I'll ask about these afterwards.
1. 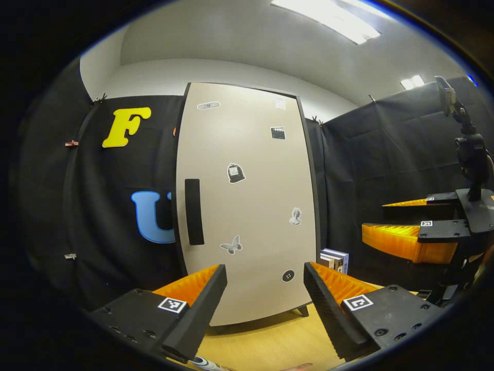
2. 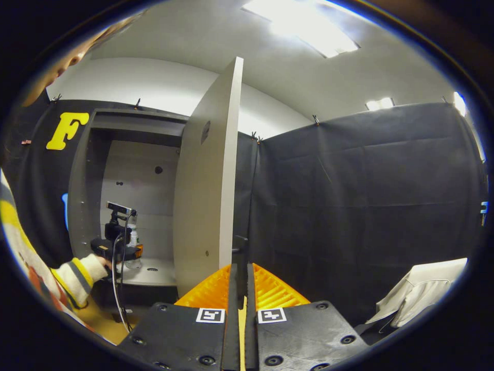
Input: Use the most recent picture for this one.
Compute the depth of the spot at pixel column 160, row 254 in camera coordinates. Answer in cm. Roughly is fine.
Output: 56 cm
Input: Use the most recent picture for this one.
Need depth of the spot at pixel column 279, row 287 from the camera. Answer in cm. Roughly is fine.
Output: 8 cm
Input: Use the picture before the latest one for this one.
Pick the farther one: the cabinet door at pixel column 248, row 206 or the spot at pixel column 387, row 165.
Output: the spot at pixel column 387, row 165
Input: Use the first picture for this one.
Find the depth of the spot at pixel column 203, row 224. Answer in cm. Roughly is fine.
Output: 35 cm
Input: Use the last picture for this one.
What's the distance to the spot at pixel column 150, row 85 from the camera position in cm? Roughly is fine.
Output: 102 cm
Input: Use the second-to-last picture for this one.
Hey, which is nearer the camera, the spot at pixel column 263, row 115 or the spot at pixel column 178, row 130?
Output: the spot at pixel column 178, row 130
